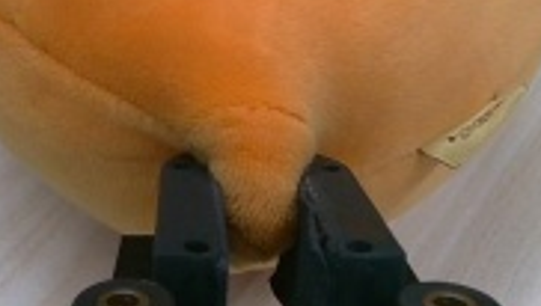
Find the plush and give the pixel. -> x=251, y=191
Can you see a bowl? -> No
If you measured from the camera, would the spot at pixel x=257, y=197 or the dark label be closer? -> Dark label not found
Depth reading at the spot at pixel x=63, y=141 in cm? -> ~10.2 centimetres
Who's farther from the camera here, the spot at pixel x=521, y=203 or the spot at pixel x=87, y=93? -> The spot at pixel x=521, y=203
